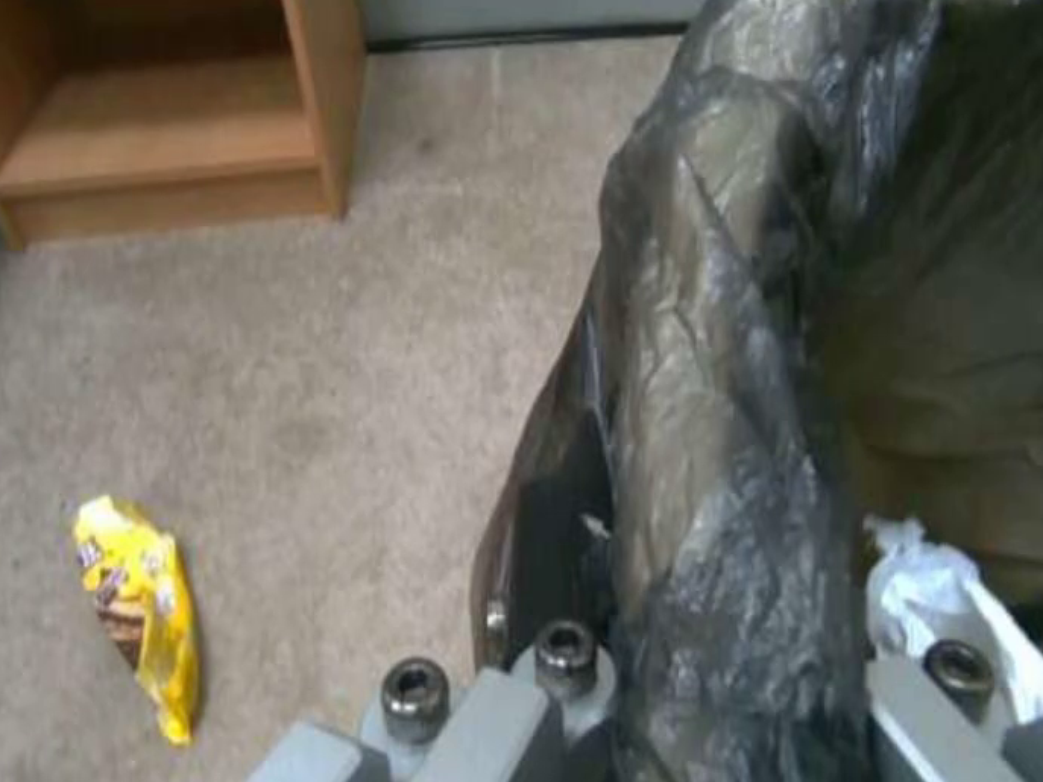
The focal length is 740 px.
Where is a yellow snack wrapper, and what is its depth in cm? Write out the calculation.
Location: (131, 561)
Edge pixels: (106, 631), (192, 605)
Size in pixels = sqrt((192 - 106)^2 + (631 - 605)^2) = 90 px
Actual size: about 7.2 cm
Depth = focal length * actual size / size in pixels = 740 * 7.2 / 90 = 59.2 cm
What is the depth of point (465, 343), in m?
0.767
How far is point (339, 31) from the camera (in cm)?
91.5
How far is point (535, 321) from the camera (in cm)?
77.6
